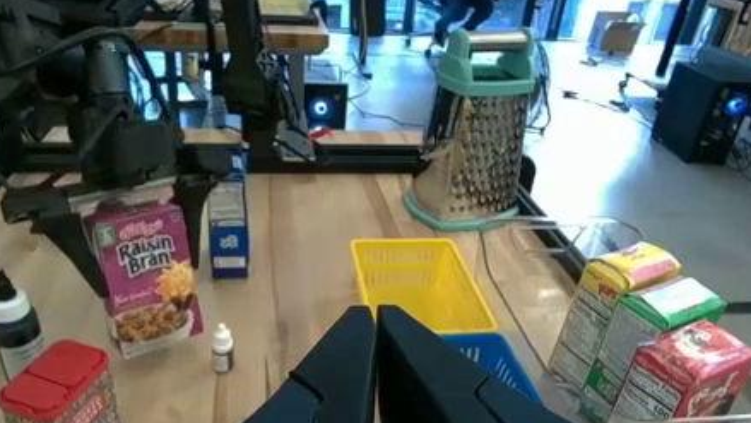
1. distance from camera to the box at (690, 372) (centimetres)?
34.4
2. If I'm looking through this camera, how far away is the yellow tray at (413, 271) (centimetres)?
60.4
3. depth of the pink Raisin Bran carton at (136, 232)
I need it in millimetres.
445
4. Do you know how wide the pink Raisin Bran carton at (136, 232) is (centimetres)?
6.8
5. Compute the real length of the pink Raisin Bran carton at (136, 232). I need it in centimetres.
12.7
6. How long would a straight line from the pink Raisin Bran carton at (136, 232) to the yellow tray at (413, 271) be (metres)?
0.294
